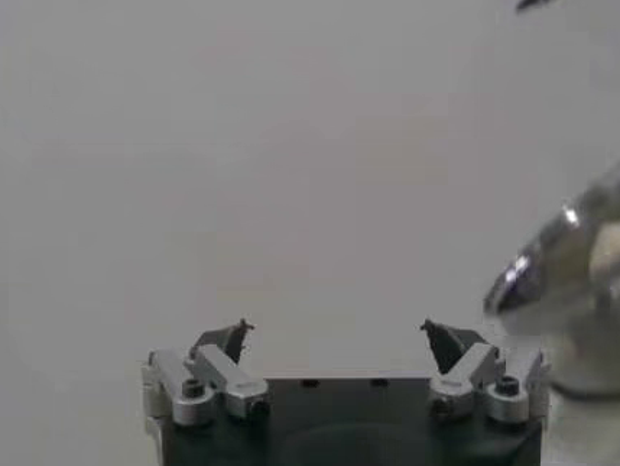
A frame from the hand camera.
please estimate depth for the surface at (38,136)
Give it in cm.
Roughly 61.2 centimeters from the viewpoint.

Tell me the distance from the camera to the surface at (614,216). Give it in cm.
It's roughly 44.3 centimeters from the lens.

Is the surface at (197,103) farther from the camera than the surface at (612,401)?
yes

What's the camera's distance to the surface at (409,32) (cm)?
About 65.3 centimeters.

what depth is the surface at (139,51) at
Give it in cm.
I'd say 62.8 centimeters.

Give me the range from the camera to the surface at (353,115). Give it in cm.
Looks like 63.7 centimeters.

Distance, the surface at (409,32) to the surface at (38,136) (cm)?
roughly 51.7 centimeters

